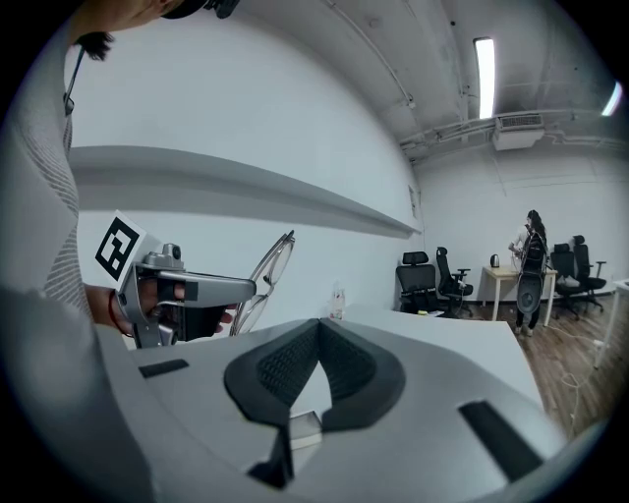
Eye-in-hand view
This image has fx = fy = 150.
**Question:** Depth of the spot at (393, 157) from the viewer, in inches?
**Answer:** Its depth is about 70.2 in.

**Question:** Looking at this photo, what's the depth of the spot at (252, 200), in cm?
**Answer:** Depth: 62.0 cm.

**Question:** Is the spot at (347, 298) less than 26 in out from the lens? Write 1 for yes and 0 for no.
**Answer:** 0

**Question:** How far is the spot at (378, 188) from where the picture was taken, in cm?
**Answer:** Its depth is about 122.8 cm.

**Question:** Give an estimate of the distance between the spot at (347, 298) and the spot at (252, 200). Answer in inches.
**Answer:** Looks like 36.5 in.

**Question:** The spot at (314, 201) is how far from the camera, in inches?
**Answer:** Its depth is about 34.8 in.

